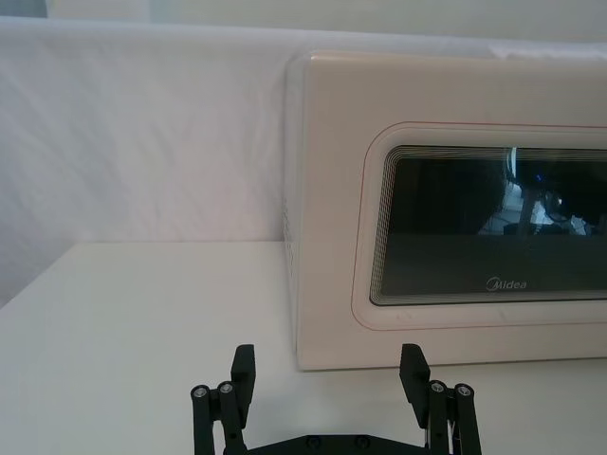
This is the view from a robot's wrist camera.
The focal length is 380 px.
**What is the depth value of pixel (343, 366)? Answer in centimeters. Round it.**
I'd say 31 cm.

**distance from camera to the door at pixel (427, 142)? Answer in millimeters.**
Maybe 239 mm.

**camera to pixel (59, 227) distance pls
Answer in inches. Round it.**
I'd say 21 in.

